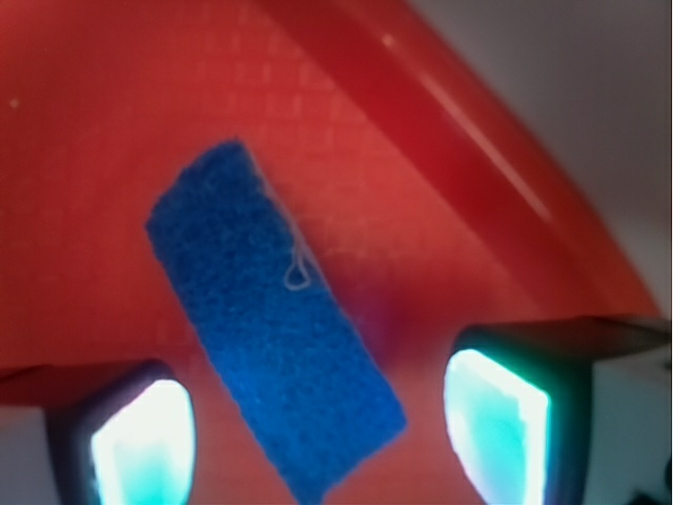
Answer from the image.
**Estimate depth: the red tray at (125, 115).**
82 mm

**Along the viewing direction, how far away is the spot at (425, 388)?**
87 mm

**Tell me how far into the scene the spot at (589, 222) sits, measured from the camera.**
88 mm

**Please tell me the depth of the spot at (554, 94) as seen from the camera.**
87 mm

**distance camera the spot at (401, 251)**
86 mm

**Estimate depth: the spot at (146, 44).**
82 mm

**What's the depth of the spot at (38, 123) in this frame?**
81 mm

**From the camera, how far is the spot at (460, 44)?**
86 mm

